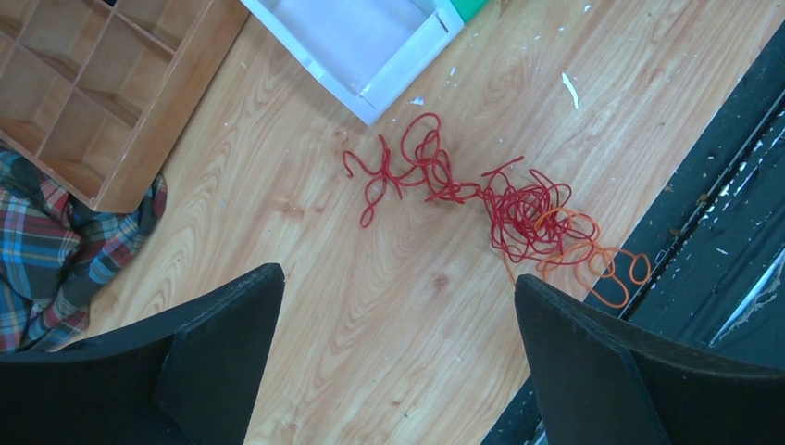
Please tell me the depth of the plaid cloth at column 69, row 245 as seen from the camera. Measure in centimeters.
41.7
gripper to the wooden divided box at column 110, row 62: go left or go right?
left
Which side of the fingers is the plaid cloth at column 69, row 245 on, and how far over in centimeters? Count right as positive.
-35.1
